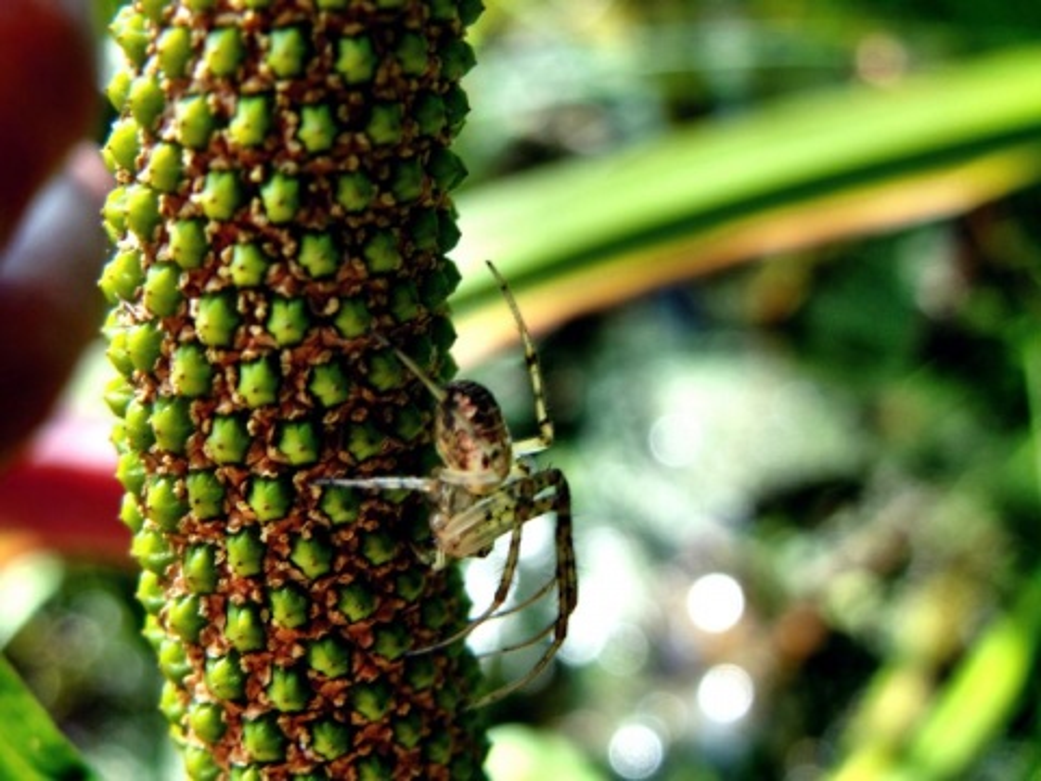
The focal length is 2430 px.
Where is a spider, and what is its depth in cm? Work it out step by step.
Position in the image: (491, 495)
Edge pixels: (491, 265), (525, 682)
Apparent size = √((525 − 491)² + (682 − 265)²) = 418 px
Physical size ≈ 1.9 cm
Depth = focal length × physical size ÷ apparent size = 2430 × 1.9 ÷ 418 = 11.0 cm
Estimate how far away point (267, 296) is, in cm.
9.9
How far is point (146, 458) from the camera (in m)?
0.103
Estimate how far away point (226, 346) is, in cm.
10.0
